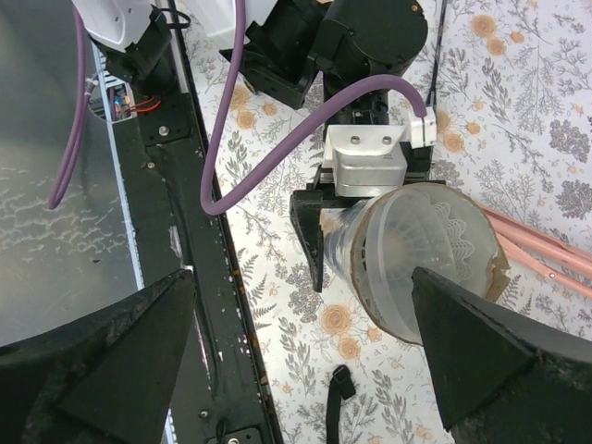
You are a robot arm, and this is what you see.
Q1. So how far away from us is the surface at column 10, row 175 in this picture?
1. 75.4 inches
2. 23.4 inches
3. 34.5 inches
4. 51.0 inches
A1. 2

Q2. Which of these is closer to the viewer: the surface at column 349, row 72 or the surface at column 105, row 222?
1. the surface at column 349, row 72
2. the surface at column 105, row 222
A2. 1

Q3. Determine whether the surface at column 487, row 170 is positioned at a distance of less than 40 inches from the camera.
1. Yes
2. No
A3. 1

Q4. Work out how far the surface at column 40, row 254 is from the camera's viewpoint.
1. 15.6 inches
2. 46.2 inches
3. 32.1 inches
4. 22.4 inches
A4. 4

